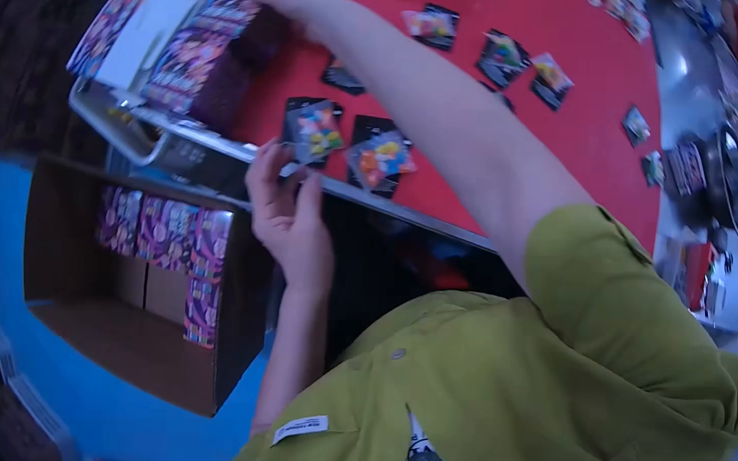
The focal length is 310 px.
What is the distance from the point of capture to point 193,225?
2.244 ft

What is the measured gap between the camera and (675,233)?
40.9 centimetres

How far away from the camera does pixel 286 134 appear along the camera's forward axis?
1.200ft

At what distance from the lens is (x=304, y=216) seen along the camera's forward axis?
266 millimetres

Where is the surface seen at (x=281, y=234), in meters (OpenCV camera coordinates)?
(-0.076, 0.004, 0.264)

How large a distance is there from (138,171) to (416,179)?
0.739 meters

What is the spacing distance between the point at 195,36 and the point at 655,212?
30.58 inches

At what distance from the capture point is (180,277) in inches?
26.59

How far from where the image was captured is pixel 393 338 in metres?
0.262

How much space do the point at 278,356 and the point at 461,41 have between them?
47.5 cm

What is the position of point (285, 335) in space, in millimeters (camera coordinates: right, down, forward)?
(-86, 107, 298)

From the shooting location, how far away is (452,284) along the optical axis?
56.5 centimetres

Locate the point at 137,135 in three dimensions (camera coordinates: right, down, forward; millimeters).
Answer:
(-532, -194, 538)

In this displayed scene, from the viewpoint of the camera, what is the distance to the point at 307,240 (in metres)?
0.264

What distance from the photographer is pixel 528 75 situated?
0.387m

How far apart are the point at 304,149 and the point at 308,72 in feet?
0.350
